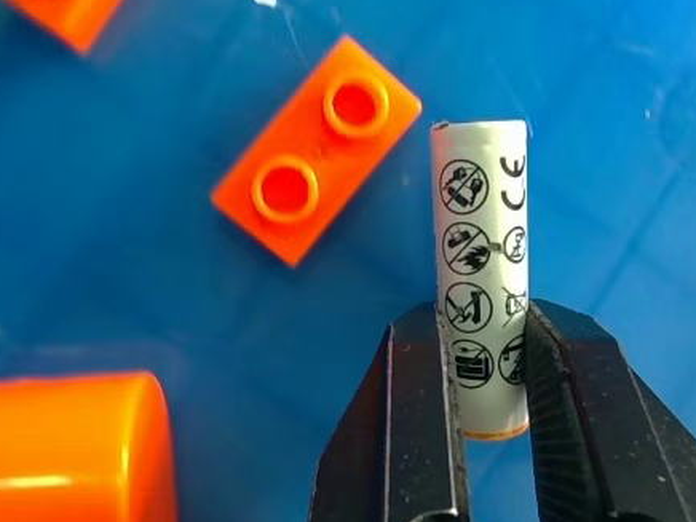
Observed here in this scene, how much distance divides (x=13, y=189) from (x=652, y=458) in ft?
0.319

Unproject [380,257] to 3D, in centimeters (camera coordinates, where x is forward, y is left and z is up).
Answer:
(10.9, -0.6, 0.0)

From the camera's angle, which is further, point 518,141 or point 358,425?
point 518,141

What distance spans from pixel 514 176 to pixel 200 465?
0.229ft

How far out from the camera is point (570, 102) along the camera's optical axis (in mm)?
115

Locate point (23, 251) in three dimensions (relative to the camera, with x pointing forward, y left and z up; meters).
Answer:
(0.102, 0.051, 0.001)

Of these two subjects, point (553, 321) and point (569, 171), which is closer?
point (553, 321)

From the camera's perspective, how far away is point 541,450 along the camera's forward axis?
0.260ft

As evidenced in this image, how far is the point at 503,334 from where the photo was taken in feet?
0.301

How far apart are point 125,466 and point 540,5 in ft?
0.333

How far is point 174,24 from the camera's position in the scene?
0.343ft

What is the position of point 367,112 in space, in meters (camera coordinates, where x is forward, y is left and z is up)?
(0.100, -0.003, 0.023)

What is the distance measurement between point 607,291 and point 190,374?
7.8cm

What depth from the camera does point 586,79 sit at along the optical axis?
116 mm

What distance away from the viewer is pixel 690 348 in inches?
4.83

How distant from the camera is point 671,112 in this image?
0.119 meters

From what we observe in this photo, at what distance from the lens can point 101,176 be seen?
0.340ft

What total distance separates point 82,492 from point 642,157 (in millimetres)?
109

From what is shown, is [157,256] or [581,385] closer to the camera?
[581,385]

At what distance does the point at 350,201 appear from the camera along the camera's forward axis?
109mm

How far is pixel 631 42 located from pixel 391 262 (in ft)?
0.205
